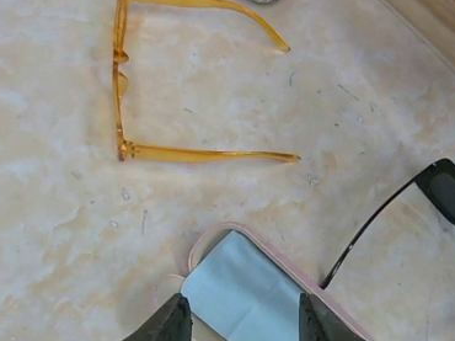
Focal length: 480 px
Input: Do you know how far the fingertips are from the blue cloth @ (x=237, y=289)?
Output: 19.4 centimeters
